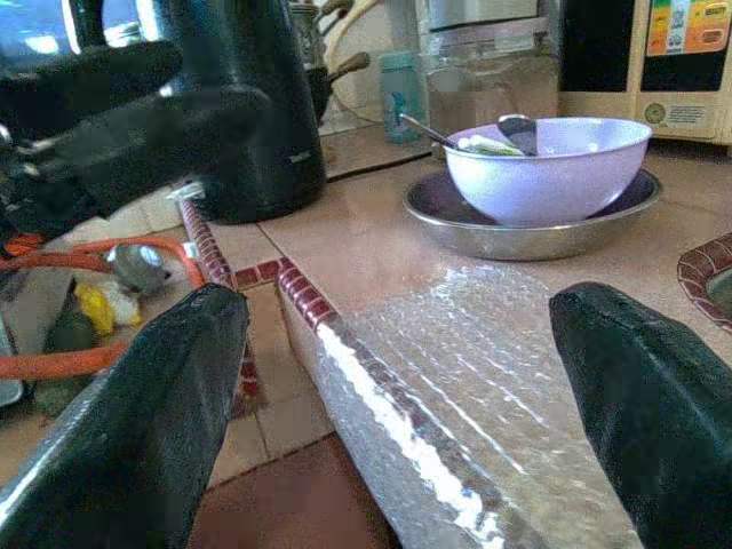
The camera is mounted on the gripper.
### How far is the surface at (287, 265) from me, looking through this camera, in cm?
35.6

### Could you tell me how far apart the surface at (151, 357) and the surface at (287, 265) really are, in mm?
291

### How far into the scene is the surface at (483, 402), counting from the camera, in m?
0.195

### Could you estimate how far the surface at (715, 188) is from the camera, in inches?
14.5

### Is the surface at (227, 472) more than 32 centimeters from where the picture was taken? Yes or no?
yes

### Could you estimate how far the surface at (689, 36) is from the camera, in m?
0.399

